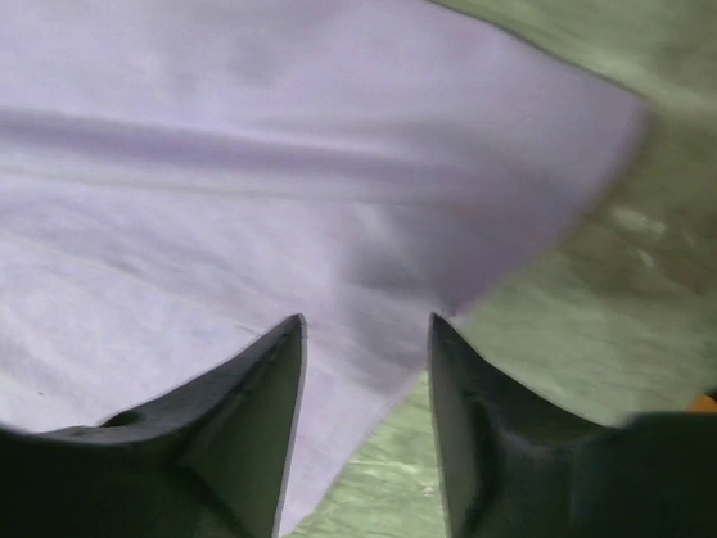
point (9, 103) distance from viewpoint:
15.8 centimetres
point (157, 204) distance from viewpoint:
17.1 centimetres
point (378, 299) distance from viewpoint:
17.8 centimetres
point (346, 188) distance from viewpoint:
15.3 centimetres
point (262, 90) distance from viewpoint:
14.0 centimetres
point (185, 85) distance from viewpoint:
14.3 centimetres
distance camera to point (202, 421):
7.6 centimetres
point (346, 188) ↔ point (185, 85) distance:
5.3 centimetres
